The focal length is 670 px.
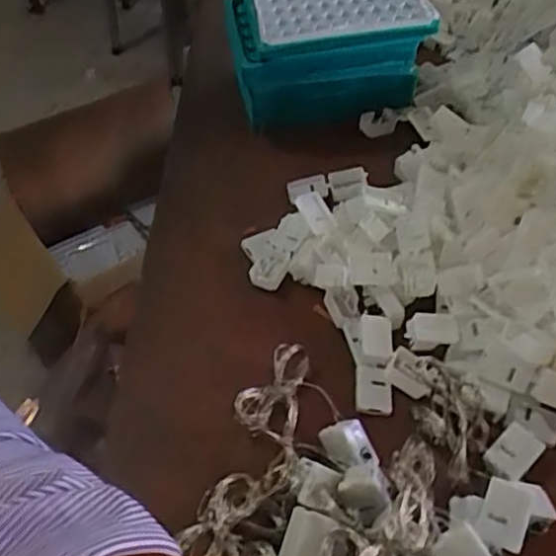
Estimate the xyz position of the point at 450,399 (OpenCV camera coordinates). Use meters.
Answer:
(0.091, 0.064, 0.354)

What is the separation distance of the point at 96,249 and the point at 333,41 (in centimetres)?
102.1

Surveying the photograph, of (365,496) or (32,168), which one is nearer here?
(365,496)

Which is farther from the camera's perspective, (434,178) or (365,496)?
(434,178)

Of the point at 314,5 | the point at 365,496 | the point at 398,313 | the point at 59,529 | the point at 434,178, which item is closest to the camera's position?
the point at 59,529

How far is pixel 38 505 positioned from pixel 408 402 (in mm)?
210

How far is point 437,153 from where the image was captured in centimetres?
47.6

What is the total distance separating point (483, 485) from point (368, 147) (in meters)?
0.301

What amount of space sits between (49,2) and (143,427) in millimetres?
2617

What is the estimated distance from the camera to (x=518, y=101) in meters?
0.519

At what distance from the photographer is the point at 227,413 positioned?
360 mm

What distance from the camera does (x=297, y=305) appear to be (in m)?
0.414

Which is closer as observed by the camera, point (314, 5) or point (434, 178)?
point (434, 178)

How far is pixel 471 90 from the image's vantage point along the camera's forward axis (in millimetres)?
546

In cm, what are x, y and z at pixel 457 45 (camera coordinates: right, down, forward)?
(17.2, -22.2, 63.8)

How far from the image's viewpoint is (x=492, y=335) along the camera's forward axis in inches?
14.65

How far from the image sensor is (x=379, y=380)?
373 millimetres

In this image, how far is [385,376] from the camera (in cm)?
37.2

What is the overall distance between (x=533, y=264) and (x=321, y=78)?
0.226 m

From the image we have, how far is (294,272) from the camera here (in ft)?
1.367

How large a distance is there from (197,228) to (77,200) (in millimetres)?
1094

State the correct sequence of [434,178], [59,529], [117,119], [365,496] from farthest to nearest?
[117,119]
[434,178]
[365,496]
[59,529]

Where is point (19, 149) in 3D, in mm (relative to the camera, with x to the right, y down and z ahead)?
(-565, -280, 1441)
